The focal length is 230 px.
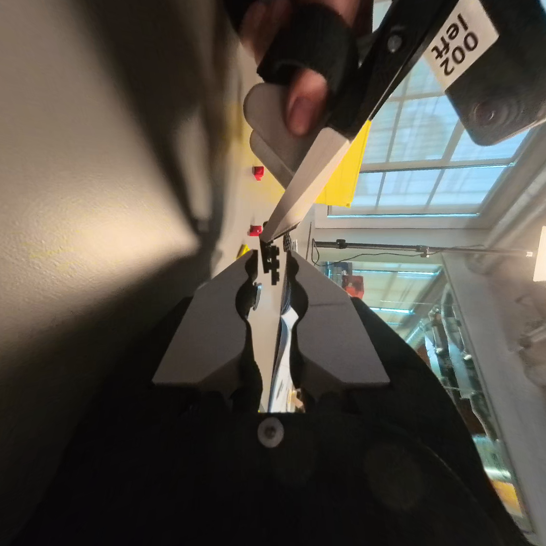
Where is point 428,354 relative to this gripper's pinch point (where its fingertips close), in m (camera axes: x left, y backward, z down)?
(-2.888, -4.087, 1.516)

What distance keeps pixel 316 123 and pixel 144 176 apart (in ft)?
0.28

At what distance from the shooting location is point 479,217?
10.455 ft

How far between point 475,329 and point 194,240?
11.722 ft

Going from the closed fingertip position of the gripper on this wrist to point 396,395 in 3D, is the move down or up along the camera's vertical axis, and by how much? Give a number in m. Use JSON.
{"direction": "down", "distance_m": 0.046}

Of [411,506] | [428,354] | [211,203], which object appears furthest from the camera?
[428,354]

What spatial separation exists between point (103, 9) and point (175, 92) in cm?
3.1

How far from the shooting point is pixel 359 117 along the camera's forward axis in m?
0.10

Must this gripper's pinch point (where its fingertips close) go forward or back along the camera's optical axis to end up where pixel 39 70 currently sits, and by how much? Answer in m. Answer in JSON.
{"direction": "back", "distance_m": 0.101}

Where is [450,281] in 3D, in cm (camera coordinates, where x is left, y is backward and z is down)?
(-239.8, -308.8, 11.3)

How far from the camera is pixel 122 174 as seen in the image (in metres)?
0.07

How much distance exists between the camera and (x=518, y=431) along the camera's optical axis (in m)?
2.09

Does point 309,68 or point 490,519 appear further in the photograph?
point 309,68

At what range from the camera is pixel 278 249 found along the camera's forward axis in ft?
0.47

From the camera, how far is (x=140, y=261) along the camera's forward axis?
0.08m

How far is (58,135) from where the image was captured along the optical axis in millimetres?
56

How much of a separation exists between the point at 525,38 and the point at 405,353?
0.17m

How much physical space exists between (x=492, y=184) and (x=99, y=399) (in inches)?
164.05

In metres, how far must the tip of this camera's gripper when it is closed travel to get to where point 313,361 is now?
0.09

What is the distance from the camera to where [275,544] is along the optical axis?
0.121ft

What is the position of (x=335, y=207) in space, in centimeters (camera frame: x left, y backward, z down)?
(-98.1, -356.9, -101.7)

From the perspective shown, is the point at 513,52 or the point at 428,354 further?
the point at 428,354

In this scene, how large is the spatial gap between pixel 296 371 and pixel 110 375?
5.5 cm

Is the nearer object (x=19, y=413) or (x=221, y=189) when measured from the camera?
(x=19, y=413)

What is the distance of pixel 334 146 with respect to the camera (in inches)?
4.24

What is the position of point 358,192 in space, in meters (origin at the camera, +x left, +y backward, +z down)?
(-1.228, -3.304, -1.159)

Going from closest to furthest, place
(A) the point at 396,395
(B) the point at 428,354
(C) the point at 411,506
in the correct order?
(C) the point at 411,506
(A) the point at 396,395
(B) the point at 428,354
